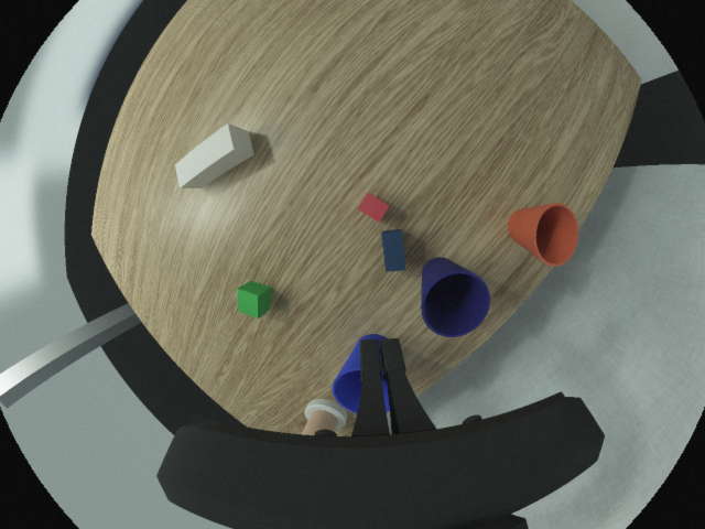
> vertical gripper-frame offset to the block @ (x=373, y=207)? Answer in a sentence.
Shift 0.019 m up to line up.
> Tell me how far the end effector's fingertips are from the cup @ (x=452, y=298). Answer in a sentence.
The fingertips are 0.235 m from the cup @ (x=452, y=298).
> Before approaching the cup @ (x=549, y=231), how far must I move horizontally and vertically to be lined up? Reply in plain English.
0.260 m to the right and 0.014 m up, then it's aligned.
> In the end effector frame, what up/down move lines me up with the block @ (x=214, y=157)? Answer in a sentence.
Move 0.103 m up.
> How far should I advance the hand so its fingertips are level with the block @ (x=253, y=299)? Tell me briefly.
Looks like 0.221 m.
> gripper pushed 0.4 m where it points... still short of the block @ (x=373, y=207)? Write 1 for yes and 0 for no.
0
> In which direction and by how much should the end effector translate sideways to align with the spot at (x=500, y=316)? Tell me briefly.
Approximately 0.228 m to the right.
